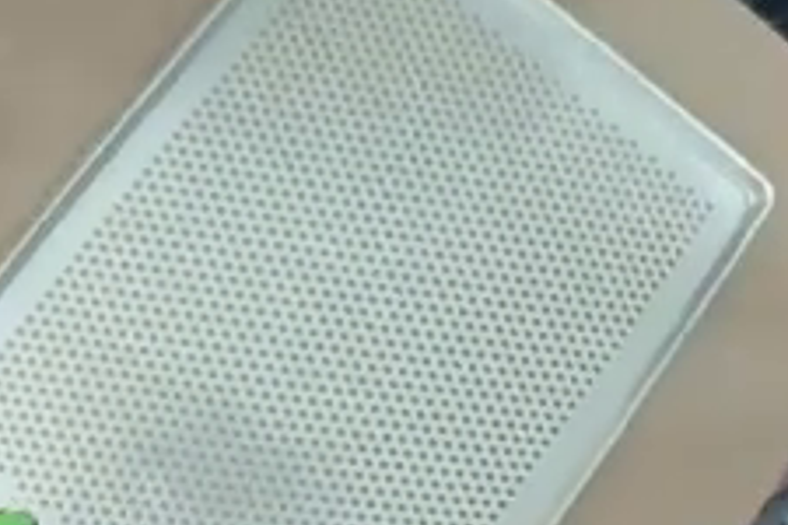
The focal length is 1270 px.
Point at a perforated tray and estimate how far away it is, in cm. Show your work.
Pixel: (327, 330)
Endpoints: (107, 140), (564, 505)
Size in pixels = sqrt((564 - 107)**2 + (505 - 140)**2) = 585 px
Real size ~ 30.7 cm
Depth = focal length * real size / size in pixels = 1270 * 30.7 / 585 = 66.6 cm
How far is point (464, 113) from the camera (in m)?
0.68
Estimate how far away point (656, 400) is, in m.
0.68
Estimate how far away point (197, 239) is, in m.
0.65
